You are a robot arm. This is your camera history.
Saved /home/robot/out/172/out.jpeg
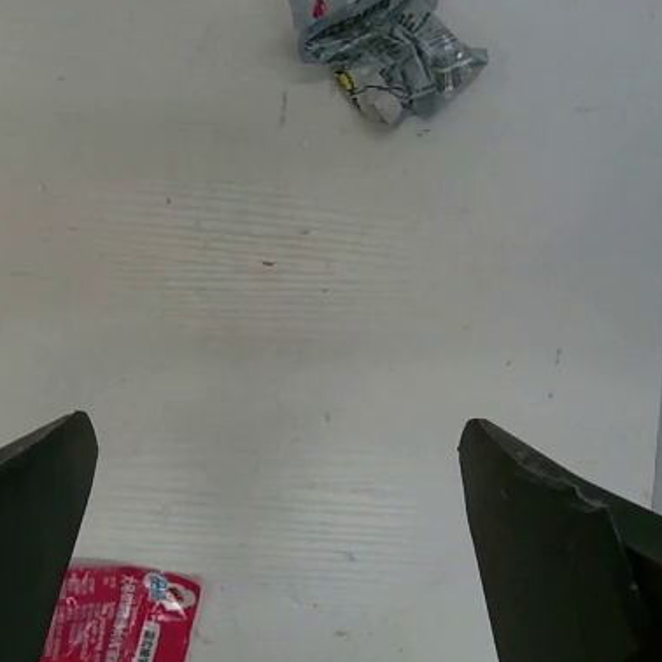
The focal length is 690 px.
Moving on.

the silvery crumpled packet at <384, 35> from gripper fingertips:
20.8 cm
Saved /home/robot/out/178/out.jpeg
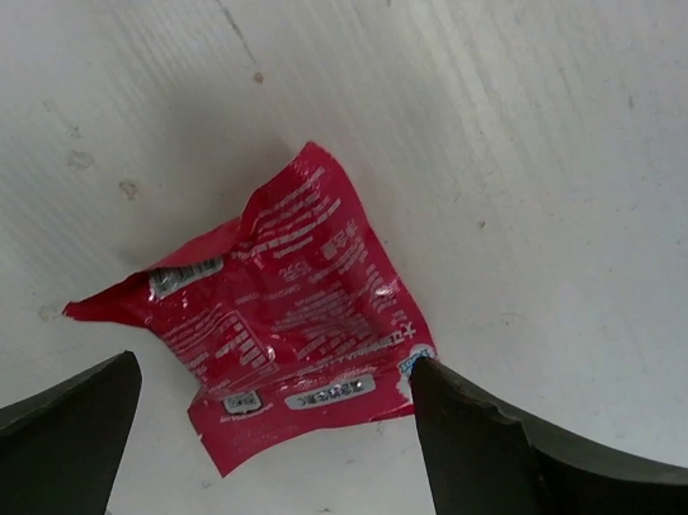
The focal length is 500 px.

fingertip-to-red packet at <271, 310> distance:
1.7 cm
